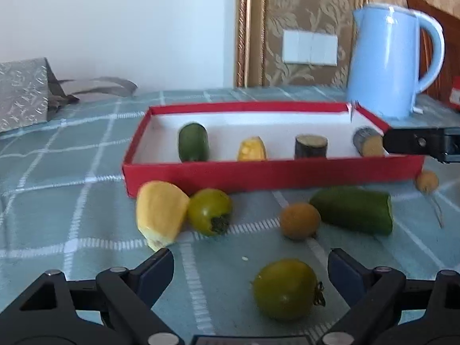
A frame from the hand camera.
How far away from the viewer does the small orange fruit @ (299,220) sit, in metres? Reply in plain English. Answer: In camera coordinates, the small orange fruit @ (299,220) has a depth of 0.211 metres.
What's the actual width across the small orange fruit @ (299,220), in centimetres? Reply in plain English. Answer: The small orange fruit @ (299,220) measures 3.2 centimetres across.
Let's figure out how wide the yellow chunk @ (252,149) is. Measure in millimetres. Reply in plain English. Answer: For the yellow chunk @ (252,149), the width is 24 millimetres.
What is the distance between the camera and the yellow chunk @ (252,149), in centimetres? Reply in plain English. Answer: From the viewpoint of this photo, the yellow chunk @ (252,149) is 26.4 centimetres away.
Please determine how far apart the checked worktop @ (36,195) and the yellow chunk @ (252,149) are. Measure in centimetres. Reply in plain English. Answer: The segment joining the checked worktop @ (36,195) and the yellow chunk @ (252,149) has a length of 22.3 centimetres.
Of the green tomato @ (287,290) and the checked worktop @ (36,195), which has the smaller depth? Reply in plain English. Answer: Between the green tomato @ (287,290) and the checked worktop @ (36,195), the one more in the foreground is the green tomato.
